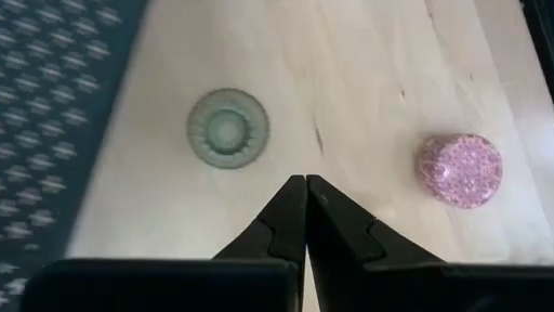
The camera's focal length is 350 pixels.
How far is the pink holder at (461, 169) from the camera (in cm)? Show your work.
Real span ≈ 7.1 cm
Edges: (416, 171), (501, 171)
Apparent span = 501 - 416 = 85 px
Distance = focal length * real span / apparent span = 350 * 7.1 / 85 = 29.2 cm
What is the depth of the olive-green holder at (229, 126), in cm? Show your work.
Real span ≈ 6.9 cm
Edges: (187, 128), (268, 128)
Apparent span = 268 - 187 = 81 px
Distance = focal length * real span / apparent span = 350 * 6.9 / 81 = 29.8 cm
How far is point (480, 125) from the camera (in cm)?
33.8
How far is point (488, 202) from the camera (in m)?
0.34
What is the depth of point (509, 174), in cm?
34.0
